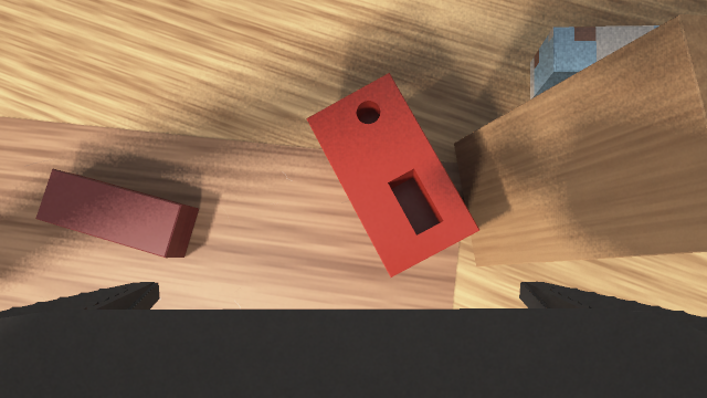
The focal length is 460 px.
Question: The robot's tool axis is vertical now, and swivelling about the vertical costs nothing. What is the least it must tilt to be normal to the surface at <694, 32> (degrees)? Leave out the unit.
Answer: 24

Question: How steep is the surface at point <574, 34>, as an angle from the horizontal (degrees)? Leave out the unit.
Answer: 0

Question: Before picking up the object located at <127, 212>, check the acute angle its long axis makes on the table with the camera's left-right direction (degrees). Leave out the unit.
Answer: 15

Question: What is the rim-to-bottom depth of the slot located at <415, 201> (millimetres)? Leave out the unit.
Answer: 26

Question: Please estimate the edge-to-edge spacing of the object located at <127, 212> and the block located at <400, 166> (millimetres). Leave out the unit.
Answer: 98

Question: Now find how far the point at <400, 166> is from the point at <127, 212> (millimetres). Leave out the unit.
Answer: 182

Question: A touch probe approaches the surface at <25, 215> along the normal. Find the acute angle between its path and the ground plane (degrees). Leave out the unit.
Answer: 90

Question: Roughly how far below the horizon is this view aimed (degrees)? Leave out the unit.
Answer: 81

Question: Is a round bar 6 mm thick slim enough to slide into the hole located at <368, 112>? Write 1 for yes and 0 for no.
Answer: 1

